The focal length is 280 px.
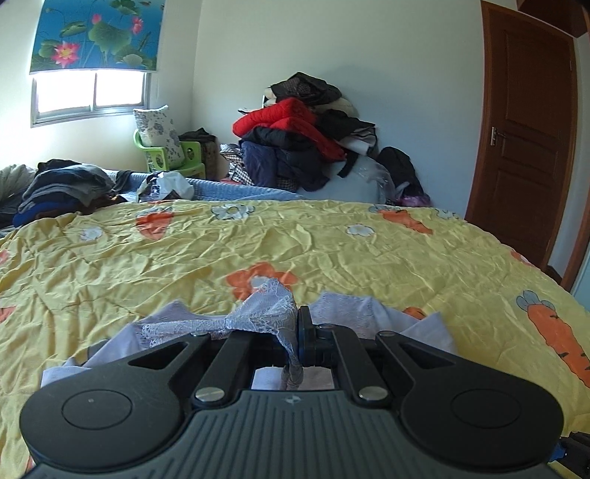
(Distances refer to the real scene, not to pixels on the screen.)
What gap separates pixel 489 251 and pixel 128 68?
2545mm

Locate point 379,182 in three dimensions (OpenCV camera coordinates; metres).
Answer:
(0.493, -0.334, 1.546)

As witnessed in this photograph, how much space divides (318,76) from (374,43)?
51.7cm

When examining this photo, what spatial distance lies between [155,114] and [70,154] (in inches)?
28.40

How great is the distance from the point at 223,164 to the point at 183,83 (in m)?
0.95

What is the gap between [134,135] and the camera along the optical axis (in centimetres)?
171.4

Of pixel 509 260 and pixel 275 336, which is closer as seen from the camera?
pixel 275 336

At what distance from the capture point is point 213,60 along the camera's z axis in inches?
85.79

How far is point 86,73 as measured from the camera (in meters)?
1.34

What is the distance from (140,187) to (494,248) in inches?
37.77

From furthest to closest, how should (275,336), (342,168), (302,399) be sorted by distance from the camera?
(342,168)
(275,336)
(302,399)

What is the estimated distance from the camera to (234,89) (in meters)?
2.19

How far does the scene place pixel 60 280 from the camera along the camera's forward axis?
0.30m

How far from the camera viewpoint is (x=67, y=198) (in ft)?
1.65

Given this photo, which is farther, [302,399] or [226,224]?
[226,224]

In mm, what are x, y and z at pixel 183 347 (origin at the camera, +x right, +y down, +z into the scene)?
(-36, 35, 81)

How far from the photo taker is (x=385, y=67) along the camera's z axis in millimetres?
1667

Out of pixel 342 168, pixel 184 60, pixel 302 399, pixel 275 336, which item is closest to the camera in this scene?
pixel 302 399

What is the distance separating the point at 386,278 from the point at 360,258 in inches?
2.46

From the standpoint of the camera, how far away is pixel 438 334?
255mm

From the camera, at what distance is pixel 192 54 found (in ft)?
7.21

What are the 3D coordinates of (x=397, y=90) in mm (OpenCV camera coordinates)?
(737, -1073, 1697)
